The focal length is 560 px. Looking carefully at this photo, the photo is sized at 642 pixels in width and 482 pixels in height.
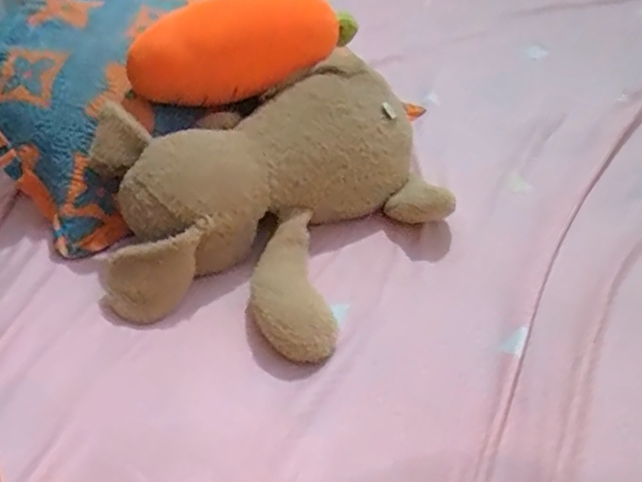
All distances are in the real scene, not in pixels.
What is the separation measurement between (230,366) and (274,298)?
3.56 inches

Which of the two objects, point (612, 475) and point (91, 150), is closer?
point (612, 475)

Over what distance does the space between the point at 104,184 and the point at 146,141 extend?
94mm

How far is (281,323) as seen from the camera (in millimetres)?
619

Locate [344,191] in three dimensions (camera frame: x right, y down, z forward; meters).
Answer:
(0.033, -0.071, 0.797)

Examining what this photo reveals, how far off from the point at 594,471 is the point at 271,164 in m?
0.49

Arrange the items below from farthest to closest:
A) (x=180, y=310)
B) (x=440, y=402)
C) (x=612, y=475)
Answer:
(x=180, y=310) → (x=440, y=402) → (x=612, y=475)

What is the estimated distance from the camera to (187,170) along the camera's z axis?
0.70 m

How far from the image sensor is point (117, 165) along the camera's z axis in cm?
74.5

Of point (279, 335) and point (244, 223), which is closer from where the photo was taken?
point (279, 335)

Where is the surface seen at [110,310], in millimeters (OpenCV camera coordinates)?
(-255, 85, 684)

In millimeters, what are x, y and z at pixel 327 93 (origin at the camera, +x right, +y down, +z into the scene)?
(9, -208, 793)

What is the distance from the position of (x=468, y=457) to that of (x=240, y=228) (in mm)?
366

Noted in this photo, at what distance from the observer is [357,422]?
576 millimetres

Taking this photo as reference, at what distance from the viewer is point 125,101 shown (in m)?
0.74

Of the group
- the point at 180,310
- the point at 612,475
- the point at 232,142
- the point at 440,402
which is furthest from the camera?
the point at 232,142

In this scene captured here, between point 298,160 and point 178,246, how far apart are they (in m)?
0.20

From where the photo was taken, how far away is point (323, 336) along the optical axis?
2.018 feet

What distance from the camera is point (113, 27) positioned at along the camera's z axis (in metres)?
0.85

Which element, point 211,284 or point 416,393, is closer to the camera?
point 416,393

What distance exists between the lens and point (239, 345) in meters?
0.66

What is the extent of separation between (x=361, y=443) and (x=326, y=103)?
0.45 m

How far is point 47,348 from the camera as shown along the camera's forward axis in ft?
2.21
